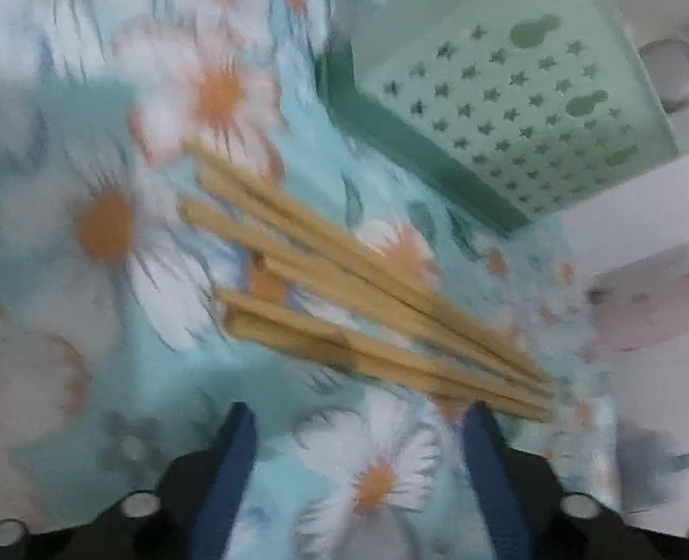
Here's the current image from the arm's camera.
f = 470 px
the depth at the surface at x=408, y=177?
1) 24.1 cm 2) 12.3 cm 3) 3.2 cm 4) 6.3 cm
1)
the depth at the surface at x=333, y=22?
1) 24.1 cm 2) 48.5 cm
1)
the depth at the surface at x=346, y=236?
1) 17.9 cm 2) 80.6 cm 3) 38.0 cm 4) 8.4 cm
1)
